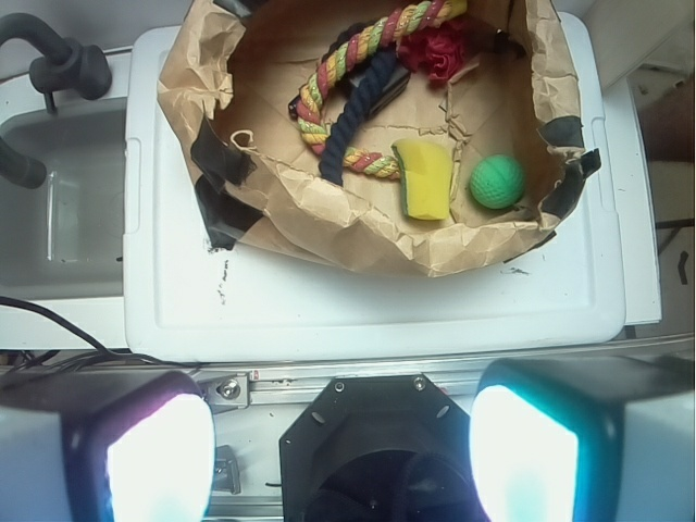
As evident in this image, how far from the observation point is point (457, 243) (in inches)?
7.08

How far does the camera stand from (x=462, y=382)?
29.3cm
